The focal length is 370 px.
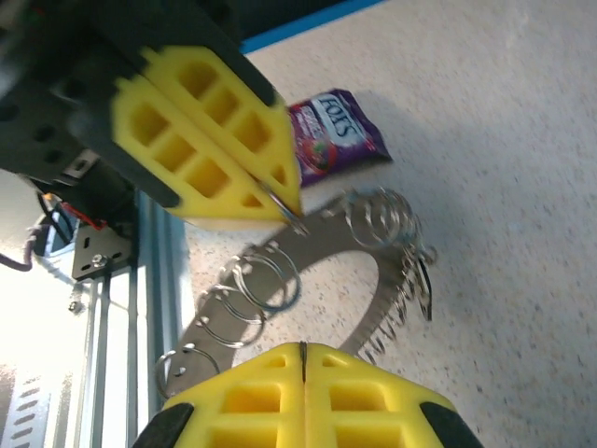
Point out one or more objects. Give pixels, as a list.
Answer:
- keyring [373,266]

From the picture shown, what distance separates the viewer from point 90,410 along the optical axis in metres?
0.294

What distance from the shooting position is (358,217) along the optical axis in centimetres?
14.1

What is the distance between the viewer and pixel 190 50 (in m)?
0.107

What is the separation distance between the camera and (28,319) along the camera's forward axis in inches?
14.41

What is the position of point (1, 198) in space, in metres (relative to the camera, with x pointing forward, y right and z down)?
(0.519, -0.429, -0.042)

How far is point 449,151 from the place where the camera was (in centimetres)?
36.6

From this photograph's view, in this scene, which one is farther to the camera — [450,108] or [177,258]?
[450,108]

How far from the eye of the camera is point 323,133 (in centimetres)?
38.1

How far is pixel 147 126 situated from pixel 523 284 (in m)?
0.278

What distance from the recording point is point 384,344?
0.269m

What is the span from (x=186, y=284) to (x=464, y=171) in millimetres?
287

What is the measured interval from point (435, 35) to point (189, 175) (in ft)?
1.666

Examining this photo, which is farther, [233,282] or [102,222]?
[102,222]

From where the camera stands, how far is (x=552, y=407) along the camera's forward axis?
0.734ft

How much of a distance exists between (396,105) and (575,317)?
0.281 metres

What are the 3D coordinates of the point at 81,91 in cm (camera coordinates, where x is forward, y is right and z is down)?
(10.4, -6.3, -3.9)

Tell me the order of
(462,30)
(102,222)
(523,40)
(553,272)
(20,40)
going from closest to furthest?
(20,40), (553,272), (102,222), (523,40), (462,30)
